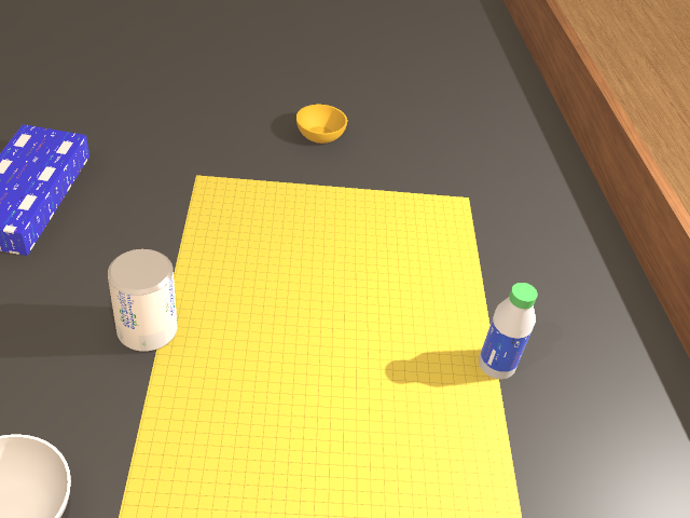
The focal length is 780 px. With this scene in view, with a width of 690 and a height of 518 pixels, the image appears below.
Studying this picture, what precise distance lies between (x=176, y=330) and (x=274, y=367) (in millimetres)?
133

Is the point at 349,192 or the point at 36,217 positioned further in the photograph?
the point at 349,192

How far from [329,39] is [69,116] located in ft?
1.757

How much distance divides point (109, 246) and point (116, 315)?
7.26 inches

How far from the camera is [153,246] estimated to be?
108.7cm

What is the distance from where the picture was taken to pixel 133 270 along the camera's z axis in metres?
0.902

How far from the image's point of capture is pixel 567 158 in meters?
1.339

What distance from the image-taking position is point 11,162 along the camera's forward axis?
1.119m

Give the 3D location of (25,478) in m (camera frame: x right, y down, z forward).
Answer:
(-0.334, 0.229, 0.815)

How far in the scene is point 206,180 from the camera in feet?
3.934

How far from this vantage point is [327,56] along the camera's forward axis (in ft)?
4.911

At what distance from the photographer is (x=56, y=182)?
1104mm

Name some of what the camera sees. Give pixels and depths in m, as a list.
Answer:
- bowl [321,123]: 1.325 m
- can [143,299]: 0.888 m
- bottle [509,332]: 0.922 m
- box [36,181]: 1.095 m

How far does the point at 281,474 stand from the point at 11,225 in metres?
0.496

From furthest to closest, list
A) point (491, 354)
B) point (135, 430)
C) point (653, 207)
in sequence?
1. point (653, 207)
2. point (491, 354)
3. point (135, 430)

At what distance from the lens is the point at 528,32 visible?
62.82 inches

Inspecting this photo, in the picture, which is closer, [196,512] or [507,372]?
[196,512]

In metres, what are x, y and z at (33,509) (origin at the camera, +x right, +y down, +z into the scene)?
(-0.318, 0.256, 0.797)
